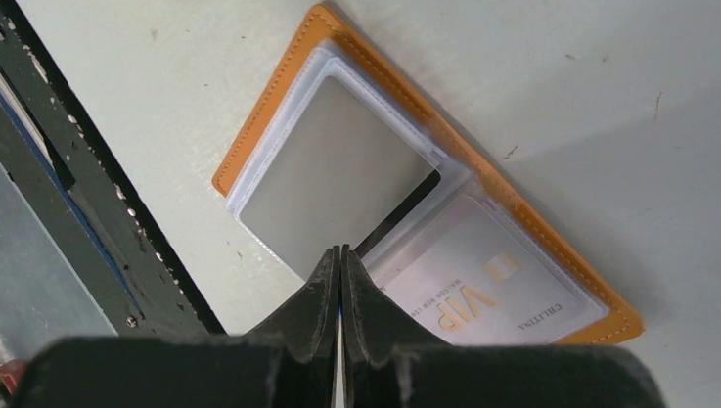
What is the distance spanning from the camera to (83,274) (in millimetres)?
323

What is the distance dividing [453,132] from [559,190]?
1.55 inches

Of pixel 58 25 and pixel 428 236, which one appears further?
pixel 58 25

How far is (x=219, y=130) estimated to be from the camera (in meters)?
0.201

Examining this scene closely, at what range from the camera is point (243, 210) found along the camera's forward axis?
0.196 m

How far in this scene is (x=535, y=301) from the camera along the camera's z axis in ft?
0.485

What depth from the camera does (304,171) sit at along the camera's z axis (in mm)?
170

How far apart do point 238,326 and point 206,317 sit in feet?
0.090

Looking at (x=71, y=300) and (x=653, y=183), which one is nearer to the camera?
(x=653, y=183)

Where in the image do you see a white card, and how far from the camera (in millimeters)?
[484,287], 155 millimeters

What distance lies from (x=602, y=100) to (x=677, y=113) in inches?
0.74

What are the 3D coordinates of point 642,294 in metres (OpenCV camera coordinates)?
(0.093, 0.030, 0.142)

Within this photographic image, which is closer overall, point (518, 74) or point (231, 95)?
point (518, 74)

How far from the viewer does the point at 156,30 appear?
194mm

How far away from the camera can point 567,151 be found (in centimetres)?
13.5

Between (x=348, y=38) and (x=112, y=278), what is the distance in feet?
0.863

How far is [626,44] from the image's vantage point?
11.7 cm

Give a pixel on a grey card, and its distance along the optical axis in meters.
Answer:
(337, 174), 0.163 meters

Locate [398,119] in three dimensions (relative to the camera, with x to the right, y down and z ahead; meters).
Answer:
(0.013, -0.028, 0.142)
